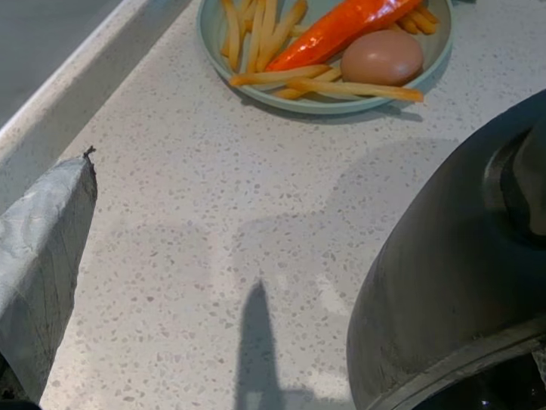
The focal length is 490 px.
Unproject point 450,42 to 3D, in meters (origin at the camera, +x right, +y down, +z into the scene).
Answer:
(0.133, -0.121, 0.373)

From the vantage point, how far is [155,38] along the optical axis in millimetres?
415

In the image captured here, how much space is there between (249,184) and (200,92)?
95mm

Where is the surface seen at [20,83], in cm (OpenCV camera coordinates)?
(-17.0, -8.1, 31.7)

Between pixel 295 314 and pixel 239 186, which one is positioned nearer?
pixel 295 314

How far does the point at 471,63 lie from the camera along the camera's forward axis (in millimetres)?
399

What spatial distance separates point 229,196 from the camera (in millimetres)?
340

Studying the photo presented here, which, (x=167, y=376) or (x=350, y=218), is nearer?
(x=167, y=376)

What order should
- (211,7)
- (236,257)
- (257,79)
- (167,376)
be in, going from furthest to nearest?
(211,7) → (257,79) → (236,257) → (167,376)

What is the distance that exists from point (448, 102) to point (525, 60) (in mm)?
74

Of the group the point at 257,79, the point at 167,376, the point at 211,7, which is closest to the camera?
the point at 167,376

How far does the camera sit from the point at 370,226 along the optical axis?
1.082 feet

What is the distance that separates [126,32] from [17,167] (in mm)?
137

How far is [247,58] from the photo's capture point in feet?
1.305

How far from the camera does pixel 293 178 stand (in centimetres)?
34.9

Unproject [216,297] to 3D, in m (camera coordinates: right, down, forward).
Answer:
(-0.035, 0.057, 0.302)

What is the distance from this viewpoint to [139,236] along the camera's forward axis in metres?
0.324

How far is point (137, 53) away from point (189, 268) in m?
0.198

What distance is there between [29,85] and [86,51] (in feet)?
0.172

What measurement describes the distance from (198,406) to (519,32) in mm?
368

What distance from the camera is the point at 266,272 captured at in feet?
1.022

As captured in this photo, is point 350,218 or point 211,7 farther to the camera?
point 211,7

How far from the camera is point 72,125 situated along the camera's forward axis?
14.09 inches
